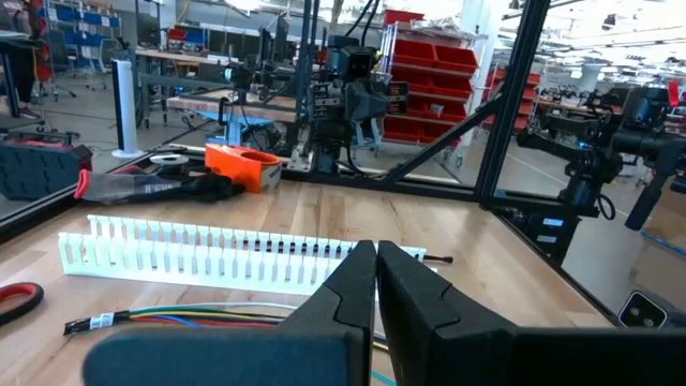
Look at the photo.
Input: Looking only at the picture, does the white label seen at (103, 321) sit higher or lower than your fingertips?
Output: lower
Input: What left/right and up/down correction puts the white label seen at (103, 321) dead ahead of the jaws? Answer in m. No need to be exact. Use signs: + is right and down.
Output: -0.23, 0.15
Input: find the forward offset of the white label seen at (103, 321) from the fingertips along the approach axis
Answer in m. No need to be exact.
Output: 0.15
